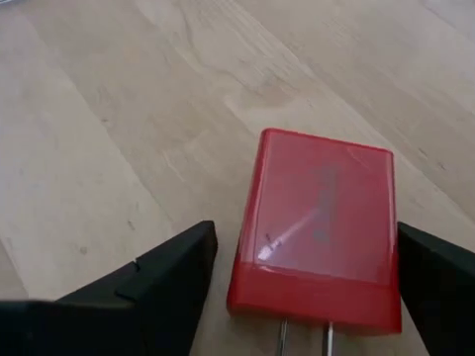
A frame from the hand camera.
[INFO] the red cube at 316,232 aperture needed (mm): 41
